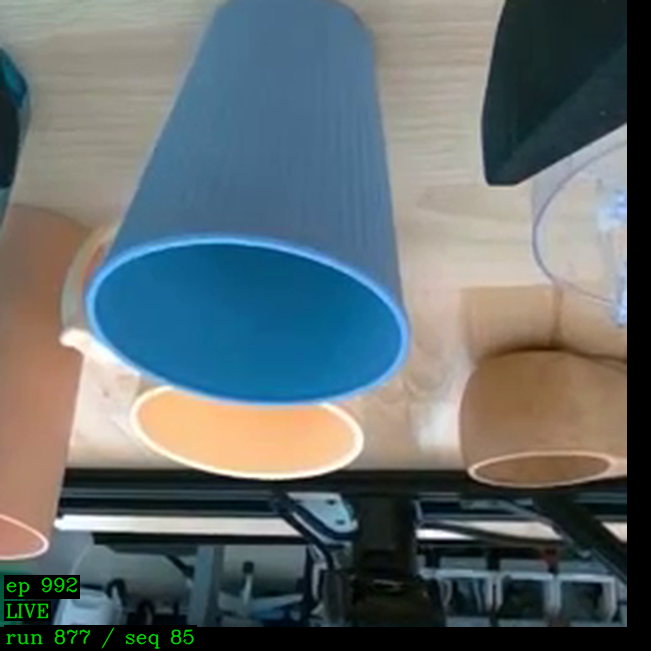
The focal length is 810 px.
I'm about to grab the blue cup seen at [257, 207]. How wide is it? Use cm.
About 6.8 centimeters.
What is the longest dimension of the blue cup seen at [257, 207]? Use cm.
About 11.7 centimeters.
